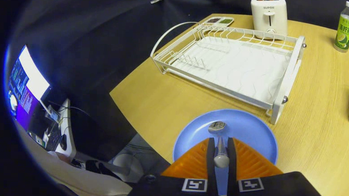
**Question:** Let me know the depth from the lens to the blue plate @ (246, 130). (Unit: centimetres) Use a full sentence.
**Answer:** The distance between the camera and the blue plate @ (246, 130) comes out to 25.8 cm.

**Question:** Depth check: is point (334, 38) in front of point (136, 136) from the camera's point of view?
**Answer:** yes

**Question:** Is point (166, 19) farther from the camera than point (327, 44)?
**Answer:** yes

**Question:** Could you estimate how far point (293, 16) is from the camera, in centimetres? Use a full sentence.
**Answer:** The camera sees point (293, 16) at a depth of 43.0 cm.

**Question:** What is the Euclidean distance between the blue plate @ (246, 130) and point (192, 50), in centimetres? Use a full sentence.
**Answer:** The estimated distance from point (192, 50) to the blue plate @ (246, 130) is 39.5 cm.

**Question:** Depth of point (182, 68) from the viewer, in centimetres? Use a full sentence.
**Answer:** The estimated depth of point (182, 68) from the camera is 47.9 cm.

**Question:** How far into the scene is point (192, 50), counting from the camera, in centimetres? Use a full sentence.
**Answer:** The camera sees point (192, 50) at a depth of 52.5 cm.

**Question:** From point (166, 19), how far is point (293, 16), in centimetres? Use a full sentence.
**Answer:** The Euclidean distance from point (166, 19) to point (293, 16) measures 80.7 cm.

